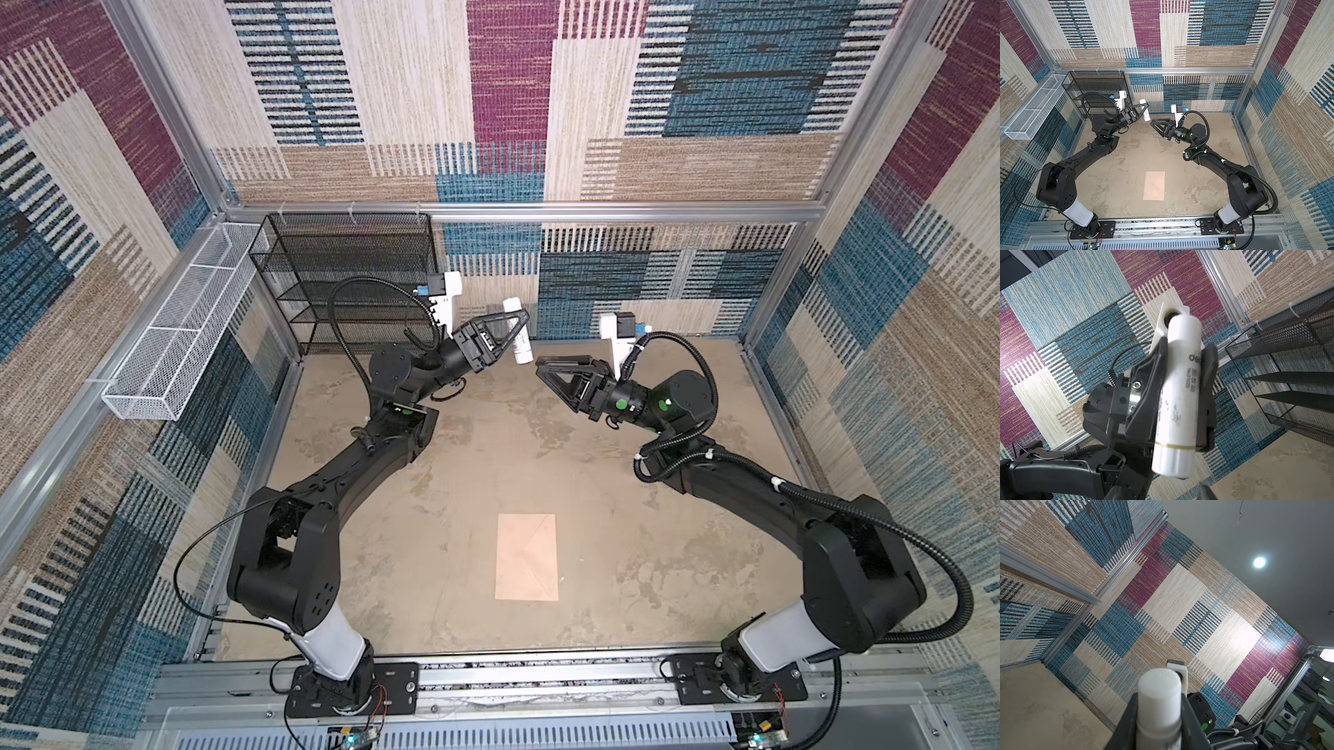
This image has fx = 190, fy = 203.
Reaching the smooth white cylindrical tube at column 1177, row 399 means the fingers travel 0.011 m right, 0.034 m up and 0.033 m forward.
